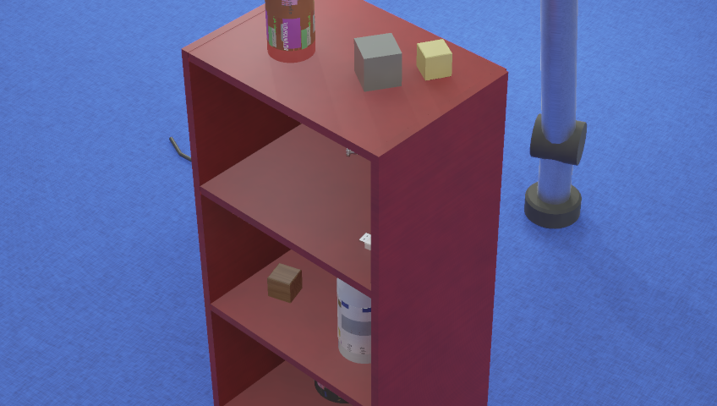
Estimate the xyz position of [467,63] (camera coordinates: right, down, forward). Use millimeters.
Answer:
(115, -148, 1654)

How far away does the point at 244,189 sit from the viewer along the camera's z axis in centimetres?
178.2

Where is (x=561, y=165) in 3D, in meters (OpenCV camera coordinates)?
(0.292, -0.054, 2.250)

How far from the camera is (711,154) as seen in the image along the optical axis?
8.025 feet

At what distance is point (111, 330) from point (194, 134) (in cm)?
49.8

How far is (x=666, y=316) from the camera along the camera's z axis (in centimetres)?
215.6

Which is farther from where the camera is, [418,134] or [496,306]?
[496,306]

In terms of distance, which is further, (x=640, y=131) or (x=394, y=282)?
(x=640, y=131)

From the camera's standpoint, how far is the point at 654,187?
2.382 metres

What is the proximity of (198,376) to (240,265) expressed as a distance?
9.16 inches

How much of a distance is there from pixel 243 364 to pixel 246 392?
0.150 ft

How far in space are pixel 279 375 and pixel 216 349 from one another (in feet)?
0.454

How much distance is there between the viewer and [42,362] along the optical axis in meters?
2.095

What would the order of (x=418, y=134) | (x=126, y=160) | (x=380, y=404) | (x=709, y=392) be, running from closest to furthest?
1. (x=418, y=134)
2. (x=380, y=404)
3. (x=709, y=392)
4. (x=126, y=160)

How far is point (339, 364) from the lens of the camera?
1815mm

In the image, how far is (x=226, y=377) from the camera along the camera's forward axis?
1992 mm

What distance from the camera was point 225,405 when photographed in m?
2.015
